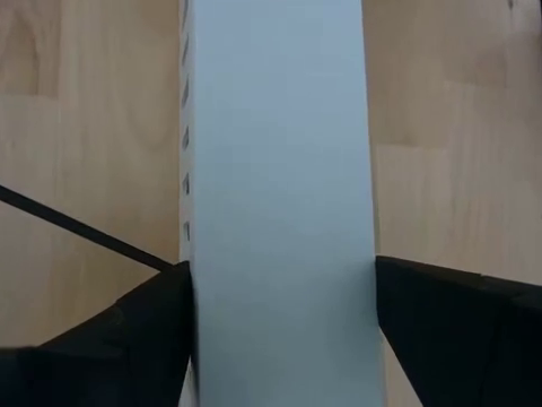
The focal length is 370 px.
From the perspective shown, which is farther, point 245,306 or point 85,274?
point 85,274

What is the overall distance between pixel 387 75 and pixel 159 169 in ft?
0.33

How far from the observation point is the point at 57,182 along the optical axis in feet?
0.37

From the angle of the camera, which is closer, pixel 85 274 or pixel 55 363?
pixel 55 363

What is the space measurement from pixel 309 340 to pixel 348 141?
53 millimetres

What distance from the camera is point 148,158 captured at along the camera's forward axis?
0.12 m

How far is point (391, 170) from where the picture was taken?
0.15m

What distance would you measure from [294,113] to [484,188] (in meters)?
0.12

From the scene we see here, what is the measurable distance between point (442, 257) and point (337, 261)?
0.08m

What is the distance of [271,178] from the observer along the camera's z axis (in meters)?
0.09

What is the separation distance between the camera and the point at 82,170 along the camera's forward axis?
0.11 metres

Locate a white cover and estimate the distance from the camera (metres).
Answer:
(279, 170), 0.094 metres

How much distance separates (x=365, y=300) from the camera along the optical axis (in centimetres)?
9.7

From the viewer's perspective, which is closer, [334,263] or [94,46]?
[334,263]

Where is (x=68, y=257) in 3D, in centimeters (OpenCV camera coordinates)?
(-6.4, 1.7, 11.1)

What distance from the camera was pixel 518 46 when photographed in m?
0.18

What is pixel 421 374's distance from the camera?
0.08 meters

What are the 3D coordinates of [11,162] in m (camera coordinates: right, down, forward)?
(-0.079, -0.013, 0.107)
